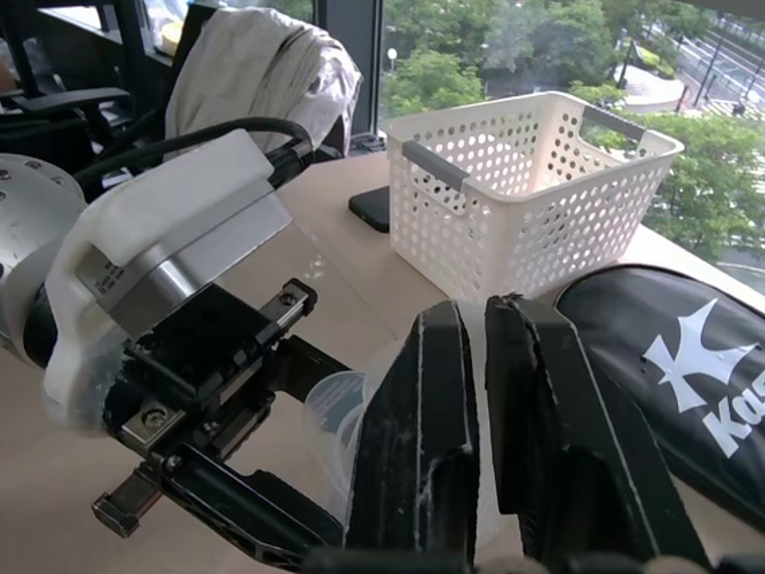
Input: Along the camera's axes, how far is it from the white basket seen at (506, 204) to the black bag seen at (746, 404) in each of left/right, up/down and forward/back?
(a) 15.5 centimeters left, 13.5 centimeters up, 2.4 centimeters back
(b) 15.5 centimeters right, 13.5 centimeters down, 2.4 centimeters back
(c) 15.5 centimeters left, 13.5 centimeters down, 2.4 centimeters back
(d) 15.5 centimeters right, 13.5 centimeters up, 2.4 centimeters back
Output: (b) 15.5 centimeters right, 13.5 centimeters down, 2.4 centimeters back
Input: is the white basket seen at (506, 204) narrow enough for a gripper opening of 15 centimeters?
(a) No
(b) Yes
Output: (a) No
